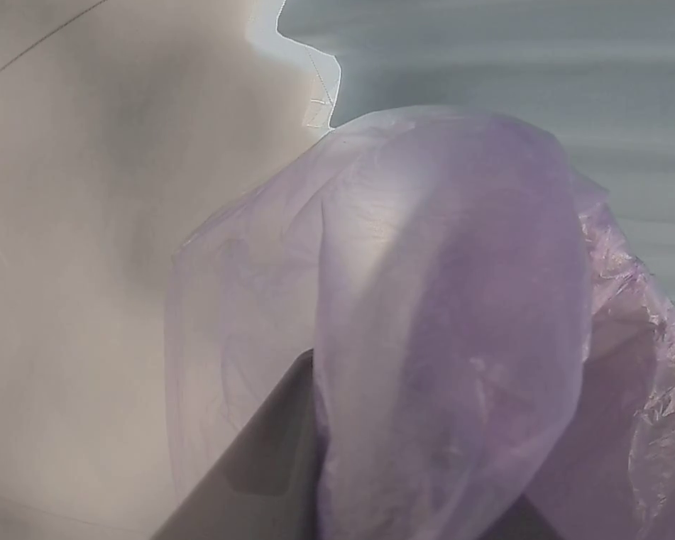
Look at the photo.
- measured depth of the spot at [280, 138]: 23.1 inches
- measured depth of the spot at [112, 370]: 17.4 inches
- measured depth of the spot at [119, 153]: 15.2 inches
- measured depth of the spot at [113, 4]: 12.4 inches
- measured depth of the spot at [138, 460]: 19.3 inches
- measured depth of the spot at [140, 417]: 19.1 inches
